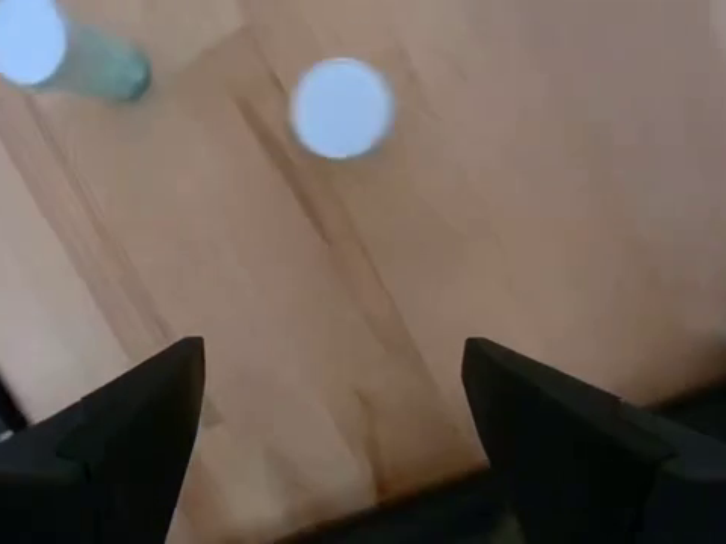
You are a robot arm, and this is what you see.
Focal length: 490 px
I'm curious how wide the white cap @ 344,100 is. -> Around 2.7cm, I'd say.
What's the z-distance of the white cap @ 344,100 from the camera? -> Somewhere near 13.0cm.
